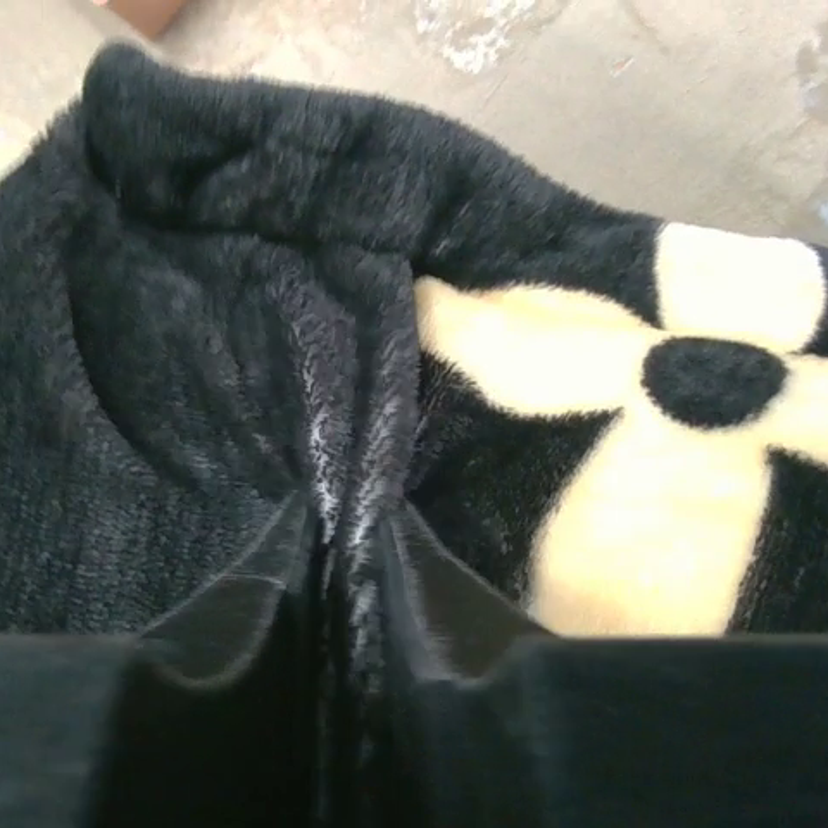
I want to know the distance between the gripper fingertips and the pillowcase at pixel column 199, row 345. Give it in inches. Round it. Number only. 2
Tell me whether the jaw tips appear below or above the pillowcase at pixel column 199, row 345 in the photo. below
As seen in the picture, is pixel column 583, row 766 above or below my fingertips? below
